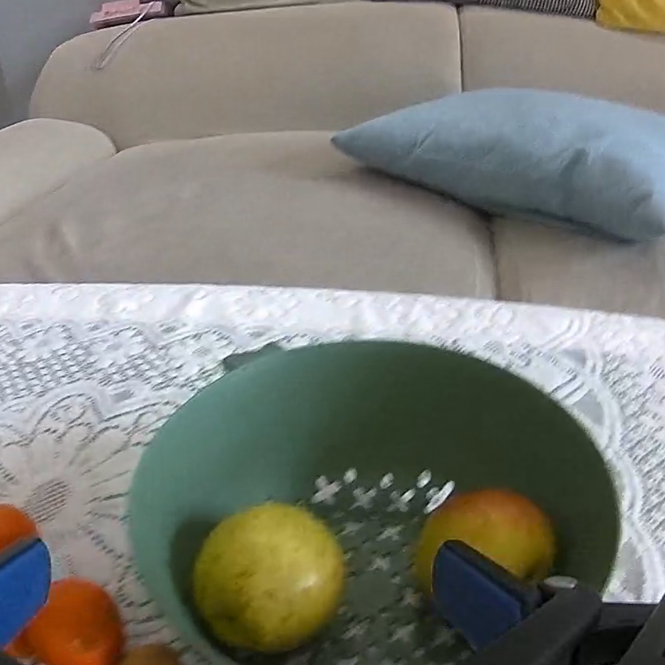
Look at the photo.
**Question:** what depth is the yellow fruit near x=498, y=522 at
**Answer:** 8.8 inches

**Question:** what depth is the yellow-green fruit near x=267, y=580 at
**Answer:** 8.8 inches

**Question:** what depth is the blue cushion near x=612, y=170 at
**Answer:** 19.6 inches

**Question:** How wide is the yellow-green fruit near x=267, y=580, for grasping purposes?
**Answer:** 2.5 inches

